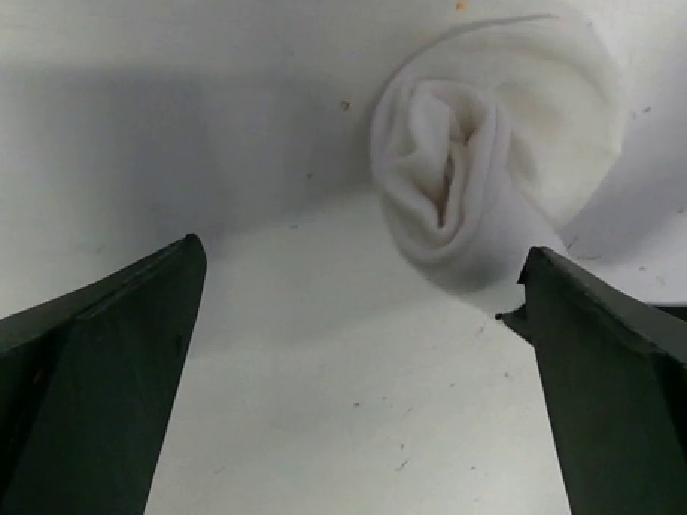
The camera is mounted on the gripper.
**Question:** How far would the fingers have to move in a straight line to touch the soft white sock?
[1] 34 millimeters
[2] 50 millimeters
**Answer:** 2

